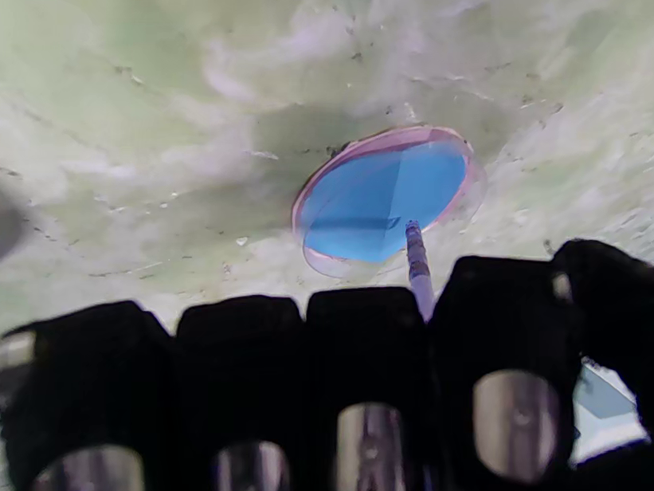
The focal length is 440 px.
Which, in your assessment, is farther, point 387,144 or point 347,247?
point 347,247

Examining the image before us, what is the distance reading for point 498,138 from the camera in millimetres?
186

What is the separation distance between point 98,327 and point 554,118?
0.634 feet

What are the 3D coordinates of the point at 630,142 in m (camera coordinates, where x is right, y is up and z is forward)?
(0.168, 0.057, 0.227)

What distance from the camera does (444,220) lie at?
0.23 m

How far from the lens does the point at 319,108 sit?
14.3cm

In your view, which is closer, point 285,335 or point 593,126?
point 285,335

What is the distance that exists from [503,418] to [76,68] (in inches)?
4.80

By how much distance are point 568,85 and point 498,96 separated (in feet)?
0.12

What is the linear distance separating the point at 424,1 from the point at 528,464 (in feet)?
0.39

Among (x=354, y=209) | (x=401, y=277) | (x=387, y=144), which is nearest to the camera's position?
(x=387, y=144)

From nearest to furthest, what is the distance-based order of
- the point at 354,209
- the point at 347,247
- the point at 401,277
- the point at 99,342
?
the point at 99,342
the point at 354,209
the point at 347,247
the point at 401,277

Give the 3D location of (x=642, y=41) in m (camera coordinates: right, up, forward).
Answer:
(0.128, 0.083, 0.164)

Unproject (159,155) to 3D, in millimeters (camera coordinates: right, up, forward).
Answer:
(-52, 28, 139)

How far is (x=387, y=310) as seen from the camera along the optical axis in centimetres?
8.7

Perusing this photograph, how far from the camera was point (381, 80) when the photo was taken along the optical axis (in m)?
0.14

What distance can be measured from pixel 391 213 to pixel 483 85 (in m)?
0.07

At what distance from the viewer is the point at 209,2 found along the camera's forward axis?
106 millimetres

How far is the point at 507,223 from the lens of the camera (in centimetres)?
25.9

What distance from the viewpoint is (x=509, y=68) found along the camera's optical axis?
15.4 cm

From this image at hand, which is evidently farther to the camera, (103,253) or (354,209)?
(354,209)

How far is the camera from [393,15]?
0.12m

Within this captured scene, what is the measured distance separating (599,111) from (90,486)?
23.0cm
